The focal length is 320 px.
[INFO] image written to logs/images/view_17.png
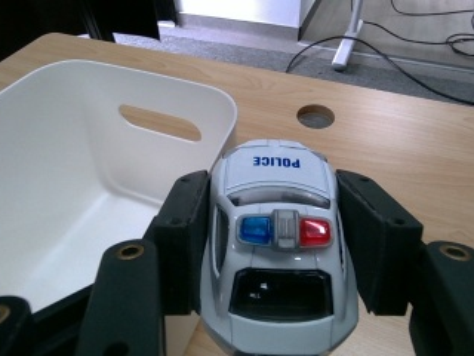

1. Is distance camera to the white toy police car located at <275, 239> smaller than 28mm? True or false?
False
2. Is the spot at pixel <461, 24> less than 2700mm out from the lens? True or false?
True
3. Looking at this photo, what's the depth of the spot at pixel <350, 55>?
1648mm
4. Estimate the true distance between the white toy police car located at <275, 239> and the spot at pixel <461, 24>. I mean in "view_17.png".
2371mm
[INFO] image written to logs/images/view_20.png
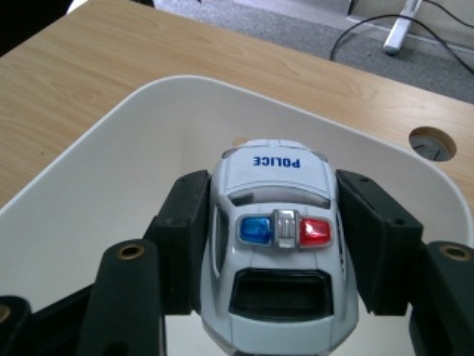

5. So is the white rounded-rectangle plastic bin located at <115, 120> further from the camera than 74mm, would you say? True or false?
True
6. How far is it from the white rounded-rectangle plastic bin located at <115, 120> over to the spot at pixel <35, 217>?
61mm
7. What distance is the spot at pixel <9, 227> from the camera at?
142mm
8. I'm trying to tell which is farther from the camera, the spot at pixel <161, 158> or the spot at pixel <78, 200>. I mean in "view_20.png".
The spot at pixel <161, 158>
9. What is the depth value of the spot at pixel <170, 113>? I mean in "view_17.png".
260mm
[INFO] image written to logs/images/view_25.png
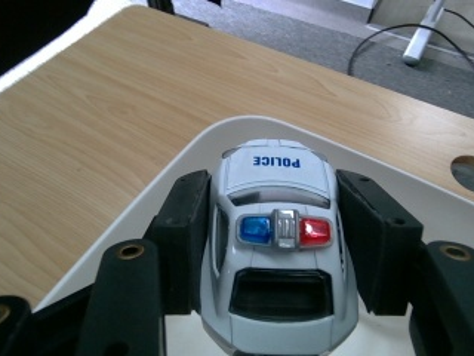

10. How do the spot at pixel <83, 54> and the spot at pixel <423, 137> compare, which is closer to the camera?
The spot at pixel <423, 137>
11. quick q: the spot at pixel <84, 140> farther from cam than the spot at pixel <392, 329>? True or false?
True
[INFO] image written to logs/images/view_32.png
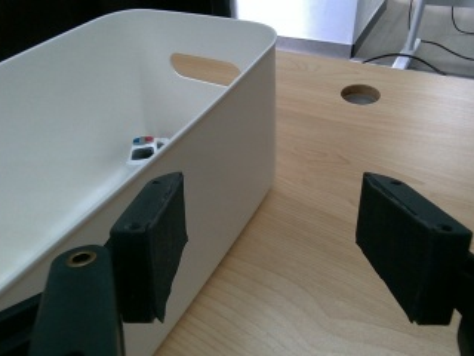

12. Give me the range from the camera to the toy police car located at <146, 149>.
326mm
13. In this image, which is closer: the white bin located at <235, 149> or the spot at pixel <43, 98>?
The white bin located at <235, 149>
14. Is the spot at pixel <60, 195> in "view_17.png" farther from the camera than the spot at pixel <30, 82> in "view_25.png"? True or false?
False
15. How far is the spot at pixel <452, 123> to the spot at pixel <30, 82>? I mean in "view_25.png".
526mm
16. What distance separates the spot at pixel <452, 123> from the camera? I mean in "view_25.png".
373mm
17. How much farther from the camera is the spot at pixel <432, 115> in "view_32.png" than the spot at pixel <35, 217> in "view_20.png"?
223mm
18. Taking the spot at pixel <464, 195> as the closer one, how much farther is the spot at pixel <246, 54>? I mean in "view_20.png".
125mm
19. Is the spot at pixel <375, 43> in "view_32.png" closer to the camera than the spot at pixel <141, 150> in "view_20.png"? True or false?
False
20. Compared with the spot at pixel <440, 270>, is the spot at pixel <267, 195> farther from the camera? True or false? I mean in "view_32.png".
True
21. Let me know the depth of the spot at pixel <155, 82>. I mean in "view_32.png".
332mm
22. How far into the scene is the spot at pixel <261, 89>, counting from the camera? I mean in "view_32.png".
220mm
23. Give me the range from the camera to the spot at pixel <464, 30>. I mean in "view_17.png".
1792mm
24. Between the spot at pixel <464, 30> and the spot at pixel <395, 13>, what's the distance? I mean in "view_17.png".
396mm
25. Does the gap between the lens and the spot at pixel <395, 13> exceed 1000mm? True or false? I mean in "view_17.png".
True
